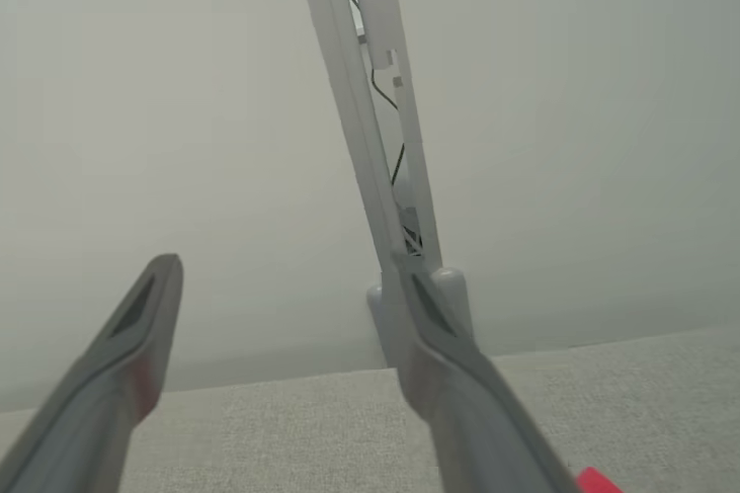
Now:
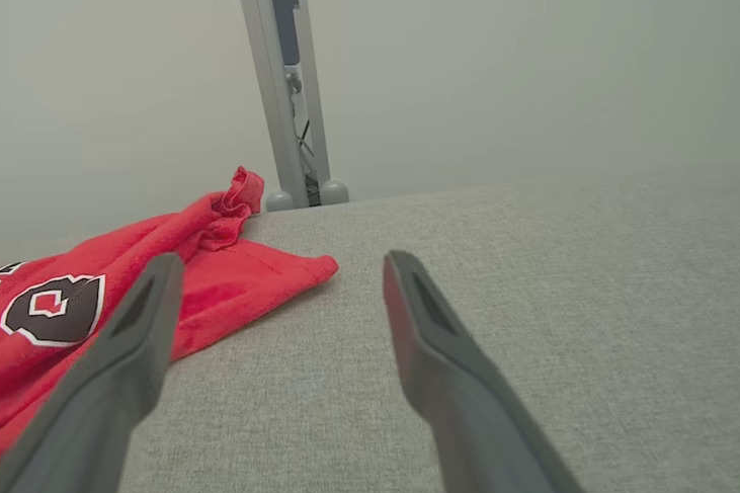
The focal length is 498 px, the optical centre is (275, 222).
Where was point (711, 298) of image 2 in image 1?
out of view
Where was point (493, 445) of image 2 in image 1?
on the gripper
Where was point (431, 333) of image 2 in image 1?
on the gripper
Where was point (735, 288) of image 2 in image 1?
out of view
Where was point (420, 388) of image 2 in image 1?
on the gripper
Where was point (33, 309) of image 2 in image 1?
out of view
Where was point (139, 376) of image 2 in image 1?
on the gripper
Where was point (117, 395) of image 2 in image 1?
on the gripper
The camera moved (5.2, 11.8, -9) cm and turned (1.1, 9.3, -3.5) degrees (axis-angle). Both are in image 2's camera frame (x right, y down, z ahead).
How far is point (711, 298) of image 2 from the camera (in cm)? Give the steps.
In image 1: out of view, so can't triangulate
Estimated depth ≈ 22.6 cm
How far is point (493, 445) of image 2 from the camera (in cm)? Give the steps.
In image 1: it moves with the camera, so can't triangulate
Estimated depth ≈ 6.4 cm
